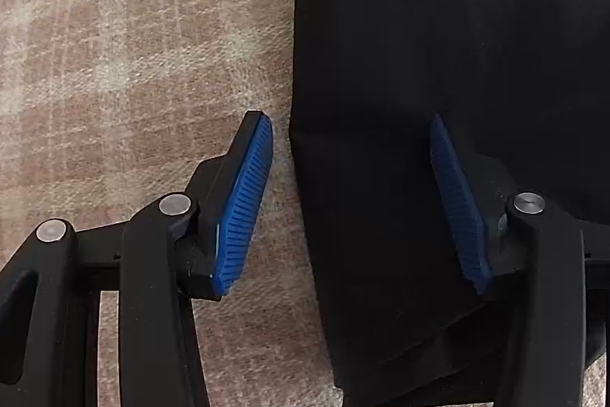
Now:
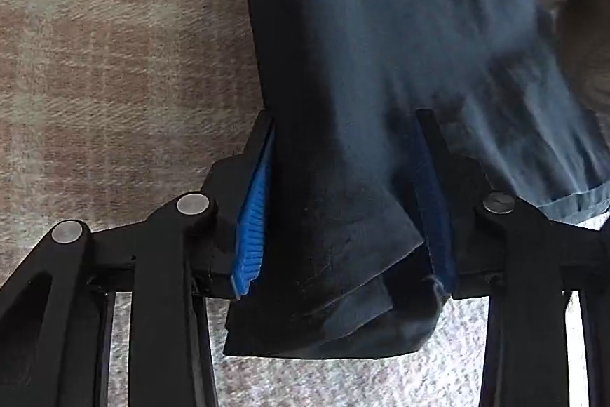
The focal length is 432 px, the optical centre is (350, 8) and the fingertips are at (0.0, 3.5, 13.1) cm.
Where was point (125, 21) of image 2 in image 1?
[201, 64]
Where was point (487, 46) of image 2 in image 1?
out of view
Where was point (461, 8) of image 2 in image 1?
out of view
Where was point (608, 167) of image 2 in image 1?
out of view
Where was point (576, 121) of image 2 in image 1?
out of view
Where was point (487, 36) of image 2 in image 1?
out of view
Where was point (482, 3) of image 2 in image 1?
out of view
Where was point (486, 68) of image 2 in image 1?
out of view
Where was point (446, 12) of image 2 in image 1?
out of view
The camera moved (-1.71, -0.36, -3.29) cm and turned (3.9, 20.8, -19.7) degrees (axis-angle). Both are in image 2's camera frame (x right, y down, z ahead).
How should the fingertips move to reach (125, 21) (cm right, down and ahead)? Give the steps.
Same point in image 1: (201, 64)
Lens distortion: too large to triangulate
Depth by eye ≈ 14.1 cm
Right of the camera ≈ -8.1 cm
Down from the camera ≈ 0.5 cm
Offset = (right, down, depth) − fingertips = (-8.1, 0.5, 14.1) − (0.0, 3.5, 13.1) = (-8.1, -3.0, 1.0) cm
Between the fingers? no
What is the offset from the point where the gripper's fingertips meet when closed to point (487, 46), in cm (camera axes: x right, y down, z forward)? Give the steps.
Same point in image 1: out of view, so can't triangulate
Depth by eye ≈ 23.9 cm
Right of the camera ≈ 7.9 cm
Down from the camera ≈ 2.2 cm
Offset = (right, down, depth) − fingertips = (7.9, 2.2, 23.9) − (0.0, 3.5, 13.1) = (7.9, -1.3, 10.8) cm
Between the fingers? no
